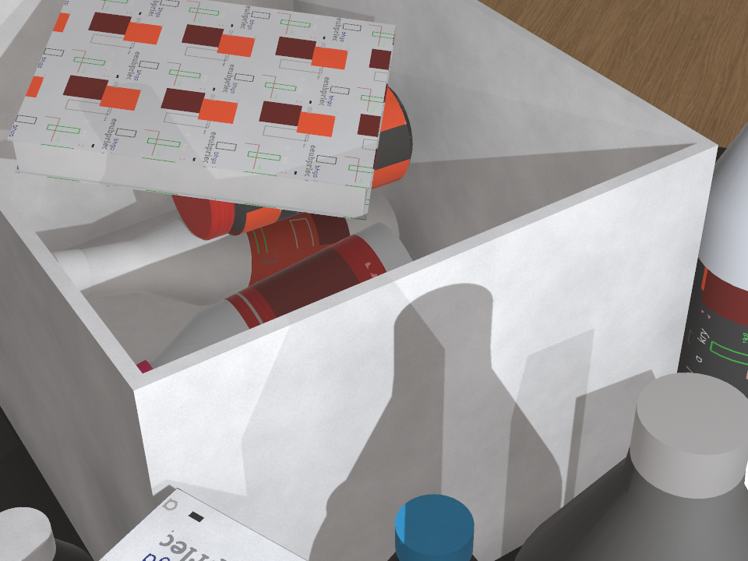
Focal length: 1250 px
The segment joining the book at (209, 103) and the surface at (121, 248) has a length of 10.9 centimetres.
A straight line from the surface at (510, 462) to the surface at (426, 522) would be 16.6 centimetres long.
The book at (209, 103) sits 68.8 centimetres from the camera.
